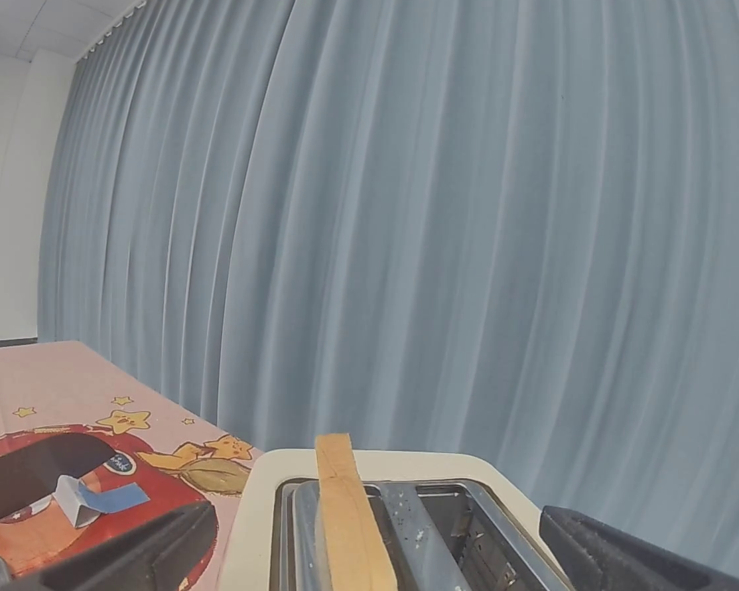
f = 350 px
Seen from the camera, point (486, 63) lies at a depth of 80.2 cm.
Measured from the camera, point (275, 239) is 109.1 cm away.
Between point (185, 365) and point (507, 284), the nearer to the camera turns out to be point (507, 284).
The depth of point (211, 383) is 116.0 cm.
Seen from the camera, point (109, 434) lies at a depth of 37.2 cm.
